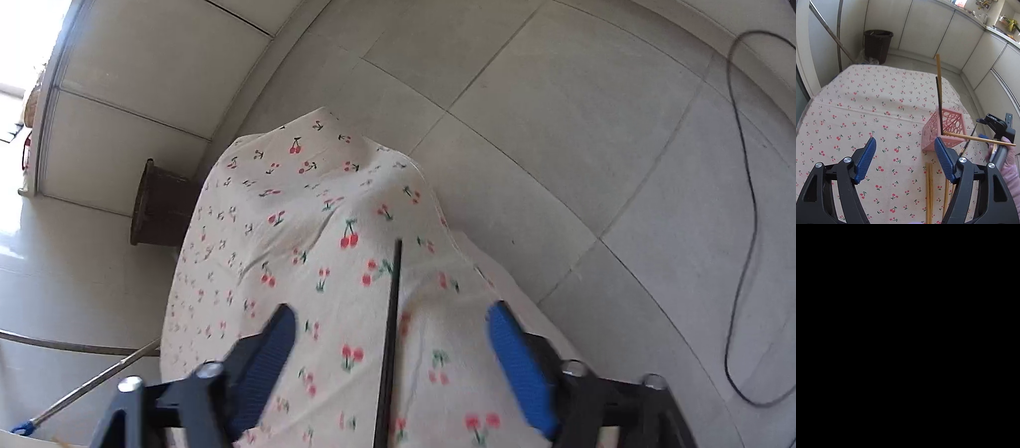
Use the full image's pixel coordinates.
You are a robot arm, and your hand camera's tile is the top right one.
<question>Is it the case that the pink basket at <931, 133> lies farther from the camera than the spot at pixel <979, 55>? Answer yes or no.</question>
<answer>no</answer>
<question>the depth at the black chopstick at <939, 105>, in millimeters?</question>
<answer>214</answer>
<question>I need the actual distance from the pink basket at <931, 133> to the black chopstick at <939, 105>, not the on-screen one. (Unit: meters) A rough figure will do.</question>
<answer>0.07</answer>
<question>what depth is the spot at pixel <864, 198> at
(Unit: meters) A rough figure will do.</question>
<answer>0.16</answer>
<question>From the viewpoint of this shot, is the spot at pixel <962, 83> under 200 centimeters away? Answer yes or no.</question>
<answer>yes</answer>
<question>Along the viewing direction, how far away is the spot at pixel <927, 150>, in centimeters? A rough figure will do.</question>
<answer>27</answer>
